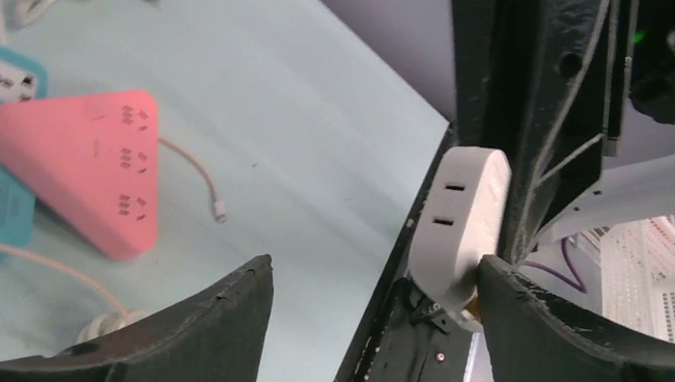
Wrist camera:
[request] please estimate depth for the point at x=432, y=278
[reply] 0.136 m or so.
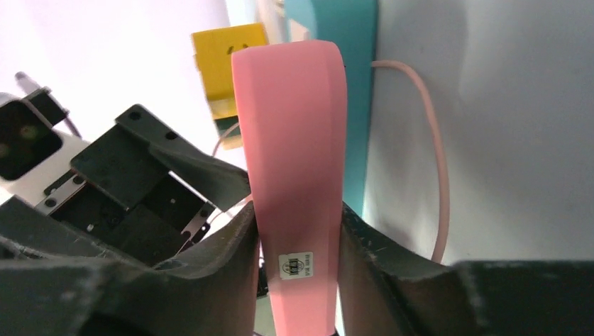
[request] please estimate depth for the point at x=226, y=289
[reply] 0.069 m or so.
